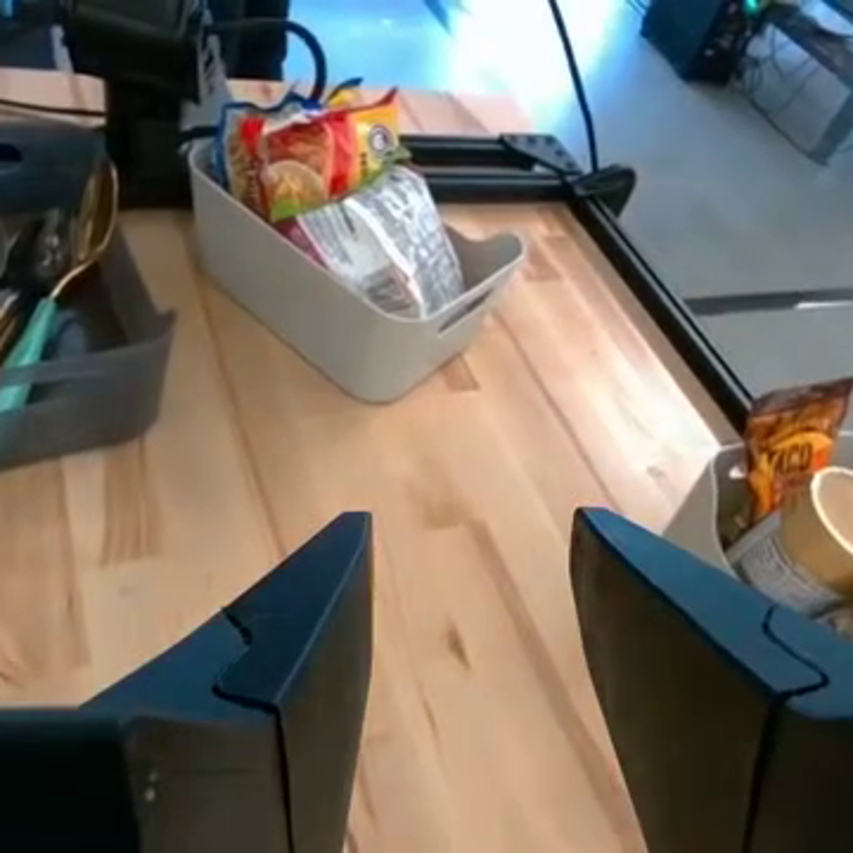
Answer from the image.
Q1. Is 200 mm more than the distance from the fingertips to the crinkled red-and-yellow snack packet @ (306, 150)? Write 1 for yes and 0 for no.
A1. 0

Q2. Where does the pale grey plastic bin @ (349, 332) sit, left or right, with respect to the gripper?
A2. left

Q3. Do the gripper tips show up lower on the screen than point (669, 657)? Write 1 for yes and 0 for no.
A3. 0

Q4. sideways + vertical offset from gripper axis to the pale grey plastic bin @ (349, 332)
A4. 49 mm to the left and 54 mm down

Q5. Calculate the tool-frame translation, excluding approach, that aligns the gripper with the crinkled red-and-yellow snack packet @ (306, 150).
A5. 77 mm to the left and 46 mm up

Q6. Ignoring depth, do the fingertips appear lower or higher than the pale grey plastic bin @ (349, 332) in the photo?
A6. lower

